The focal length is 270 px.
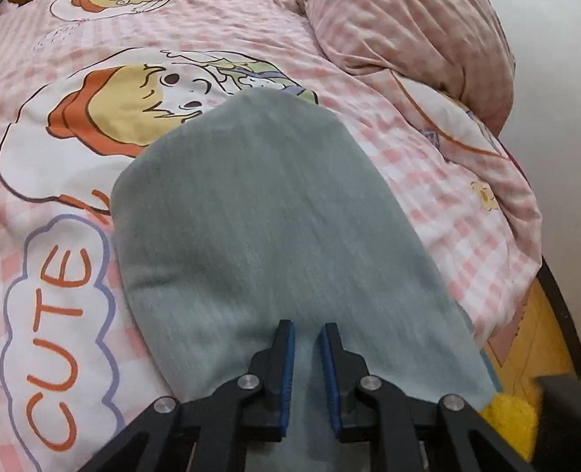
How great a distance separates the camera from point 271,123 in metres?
0.13

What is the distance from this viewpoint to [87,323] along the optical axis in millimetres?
91

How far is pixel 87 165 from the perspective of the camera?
138 mm

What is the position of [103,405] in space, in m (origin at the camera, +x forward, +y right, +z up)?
(0.075, -0.079, -0.067)

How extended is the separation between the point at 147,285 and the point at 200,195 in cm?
4.3

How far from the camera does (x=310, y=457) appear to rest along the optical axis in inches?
3.04

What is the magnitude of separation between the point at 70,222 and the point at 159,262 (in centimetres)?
6.8

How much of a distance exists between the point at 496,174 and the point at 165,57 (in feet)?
1.56

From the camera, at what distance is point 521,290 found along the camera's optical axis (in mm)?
253

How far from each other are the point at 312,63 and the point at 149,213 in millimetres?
338

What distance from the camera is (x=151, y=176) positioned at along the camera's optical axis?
0.352ft

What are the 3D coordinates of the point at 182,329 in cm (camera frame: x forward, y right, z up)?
(9.4, -4.2, -3.5)

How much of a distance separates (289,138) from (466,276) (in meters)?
0.19

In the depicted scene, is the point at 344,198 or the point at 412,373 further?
the point at 344,198

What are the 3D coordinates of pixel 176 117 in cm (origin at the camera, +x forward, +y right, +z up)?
(19.4, -9.4, 9.9)

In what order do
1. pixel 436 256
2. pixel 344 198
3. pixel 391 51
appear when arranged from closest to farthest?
pixel 344 198, pixel 436 256, pixel 391 51

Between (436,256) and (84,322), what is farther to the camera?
(436,256)

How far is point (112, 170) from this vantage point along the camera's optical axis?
5.60 inches

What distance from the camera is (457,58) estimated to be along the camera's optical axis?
32.6 cm

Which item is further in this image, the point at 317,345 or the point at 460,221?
the point at 460,221

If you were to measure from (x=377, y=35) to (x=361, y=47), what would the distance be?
0.04 m

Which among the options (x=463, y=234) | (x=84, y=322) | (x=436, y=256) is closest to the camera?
(x=84, y=322)

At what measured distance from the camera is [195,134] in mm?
113
